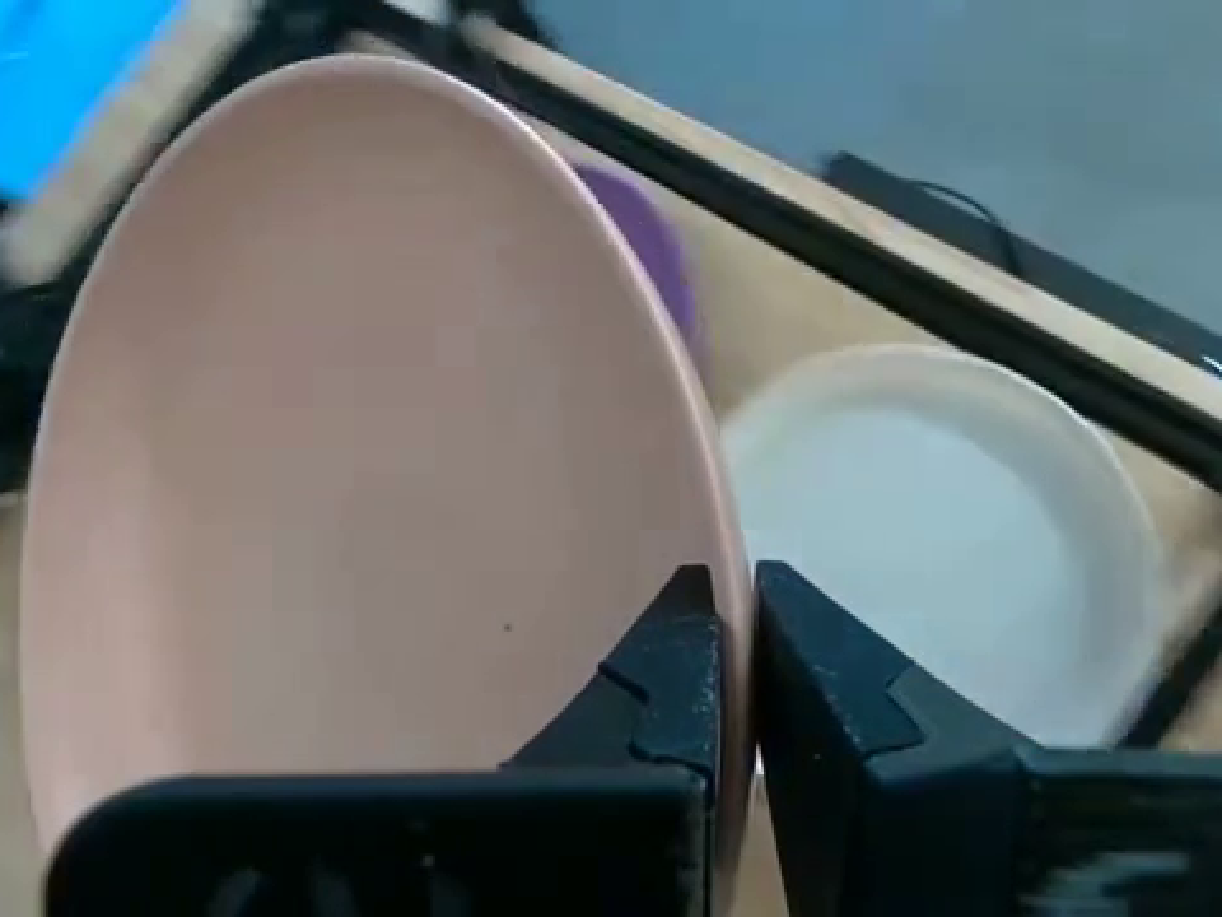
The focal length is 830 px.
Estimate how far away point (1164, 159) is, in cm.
120.7
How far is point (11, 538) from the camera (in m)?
0.56
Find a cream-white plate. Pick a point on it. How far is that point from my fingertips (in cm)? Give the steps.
Where the fingertips would meet: pixel (735, 600), depth: about 10.9 cm
Cream-white plate: pixel (943, 551), depth: about 33.6 cm
Forward = object depth - fingertip depth = 33.6 - 10.9 = 22.7 cm
Right of the fingertips: about 10.7 cm
Down from the fingertips: about 1.9 cm
Straight-line distance = sqrt(forward^2 + right^2 + down^2) = sqrt(22.7^2 + 10.7^2 + 1.9^2) = 25.2 cm
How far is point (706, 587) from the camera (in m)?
0.10
